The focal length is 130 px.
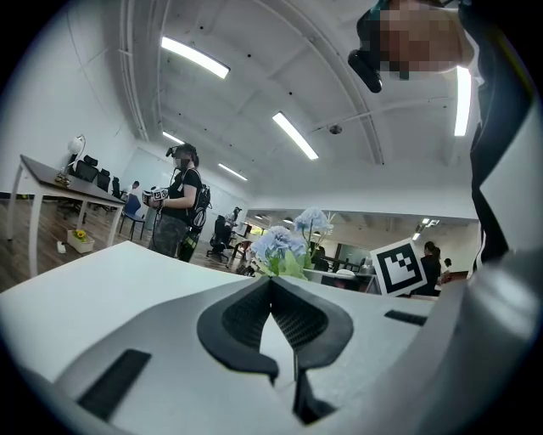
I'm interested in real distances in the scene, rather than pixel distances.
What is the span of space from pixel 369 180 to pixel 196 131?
222.76 inches

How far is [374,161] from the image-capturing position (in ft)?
8.180

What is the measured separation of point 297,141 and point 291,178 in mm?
2620

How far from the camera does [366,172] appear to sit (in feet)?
9.082

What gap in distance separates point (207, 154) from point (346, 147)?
5.107 m

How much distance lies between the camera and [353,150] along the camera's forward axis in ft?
8.888

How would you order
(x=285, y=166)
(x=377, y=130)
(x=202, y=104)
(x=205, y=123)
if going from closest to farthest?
(x=377, y=130) < (x=202, y=104) < (x=205, y=123) < (x=285, y=166)

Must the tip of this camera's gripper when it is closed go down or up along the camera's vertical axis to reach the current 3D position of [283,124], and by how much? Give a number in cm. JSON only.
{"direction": "up", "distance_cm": 161.9}

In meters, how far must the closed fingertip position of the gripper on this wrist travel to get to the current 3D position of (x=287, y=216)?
5.816

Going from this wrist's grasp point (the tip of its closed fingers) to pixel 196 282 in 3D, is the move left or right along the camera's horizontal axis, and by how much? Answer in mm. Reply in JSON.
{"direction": "left", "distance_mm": 279}

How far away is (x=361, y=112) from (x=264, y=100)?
2.024 m

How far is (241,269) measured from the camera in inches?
97.57

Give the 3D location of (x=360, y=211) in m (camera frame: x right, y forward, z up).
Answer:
(2.144, 2.709, 0.092)

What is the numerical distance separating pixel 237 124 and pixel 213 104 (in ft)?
2.922

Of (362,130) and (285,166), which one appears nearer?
(362,130)

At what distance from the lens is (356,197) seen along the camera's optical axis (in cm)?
284.0

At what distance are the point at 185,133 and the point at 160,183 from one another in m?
2.093

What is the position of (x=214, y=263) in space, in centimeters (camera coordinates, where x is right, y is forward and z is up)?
(-139.0, 291.6, -118.7)

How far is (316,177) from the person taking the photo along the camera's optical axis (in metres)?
3.946

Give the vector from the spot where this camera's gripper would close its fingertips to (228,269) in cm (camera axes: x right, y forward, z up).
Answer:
(-101.1, 275.4, -124.1)

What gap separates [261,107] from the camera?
8.262ft

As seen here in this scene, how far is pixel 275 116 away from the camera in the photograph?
1.807m

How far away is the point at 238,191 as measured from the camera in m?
5.876

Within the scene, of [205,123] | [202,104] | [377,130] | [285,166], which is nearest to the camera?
[377,130]

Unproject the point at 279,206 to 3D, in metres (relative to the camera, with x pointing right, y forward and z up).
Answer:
(0.343, 4.843, 0.340)

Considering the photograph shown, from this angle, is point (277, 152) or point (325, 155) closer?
point (325, 155)
